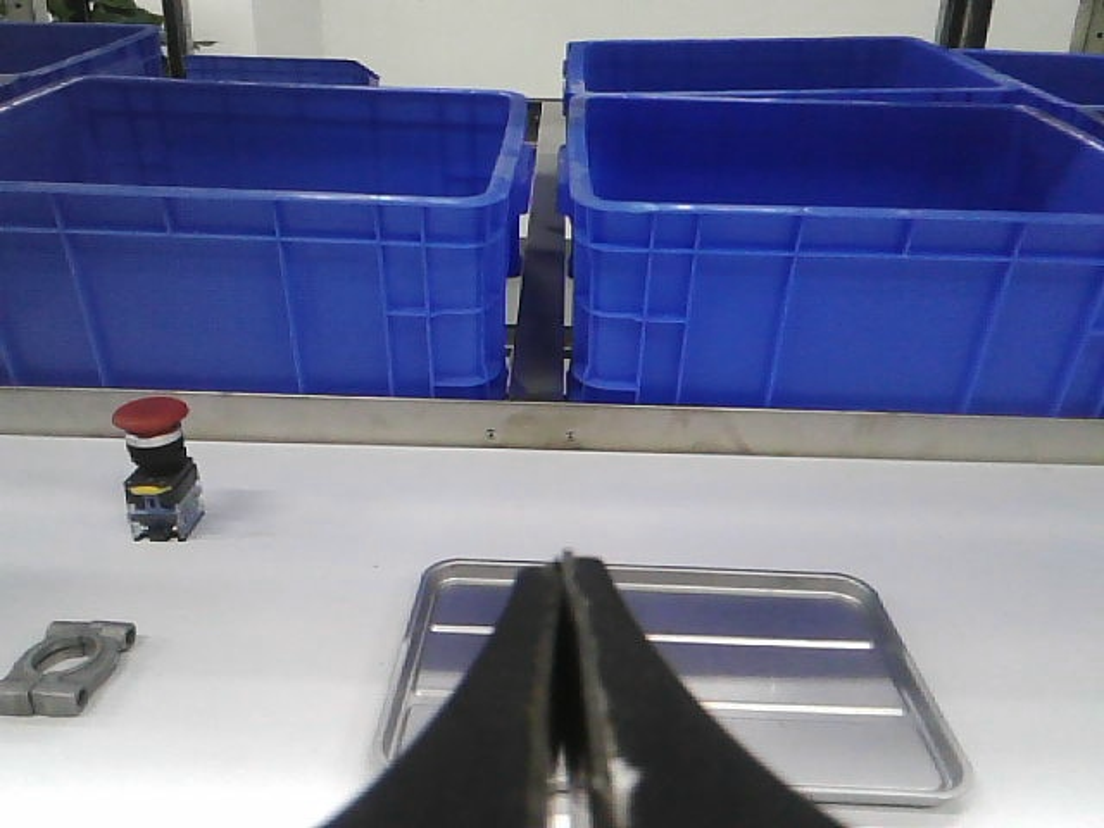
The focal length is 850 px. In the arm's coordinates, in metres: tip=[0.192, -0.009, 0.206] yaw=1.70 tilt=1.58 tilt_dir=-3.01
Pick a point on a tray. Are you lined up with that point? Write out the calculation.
Tray: at (796, 656)
Spot straight below the gripper: below the picture
Gap right in the picture ≈ 0.116 m
Gap up in the picture ≈ 0.237 m
Picture right, in the arm's axes = (cos(yaw), sin(yaw)) = (cos(1.70), sin(1.70)) = (-0.129, 0.992)
Picture up, in the arm's axes = (-sin(yaw), cos(yaw)) = (-0.992, -0.129)
Move = gap right × picture right + gap up × picture up = 0.116 × (-0.129, 0.992) + 0.237 × (-0.992, -0.129) = (-0.250, 0.084) m
New position = tip + move = (0.192, -0.009) + (-0.250, 0.084) = (-0.058, 0.075) m
Length of the move = √((-0.250)² + 0.084²) = 0.264 m
Lined up (within 0.02 m)? 0.264 ≥ 0.02, so no
